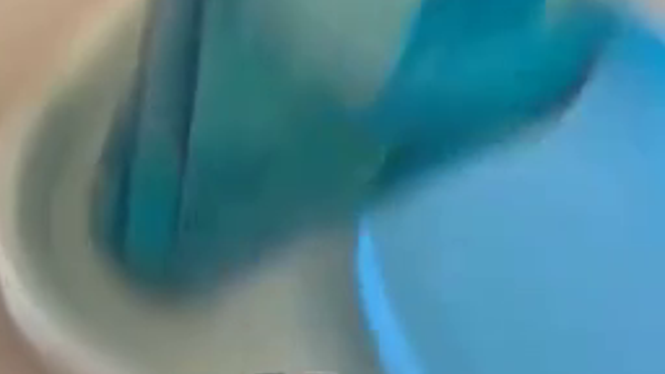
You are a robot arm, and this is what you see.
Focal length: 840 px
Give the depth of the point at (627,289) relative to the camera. Somewhere near 41.2cm.
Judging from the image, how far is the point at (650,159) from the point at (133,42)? Close to 26.4cm.
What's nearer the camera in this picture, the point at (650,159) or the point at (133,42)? Going with the point at (133,42).
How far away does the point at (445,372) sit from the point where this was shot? 35.3cm from the camera.
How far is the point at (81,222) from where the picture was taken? Maybe 30.0cm.
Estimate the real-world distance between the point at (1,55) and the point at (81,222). That's roughly 7.5cm.
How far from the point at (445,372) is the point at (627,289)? It comes to 11.2cm.
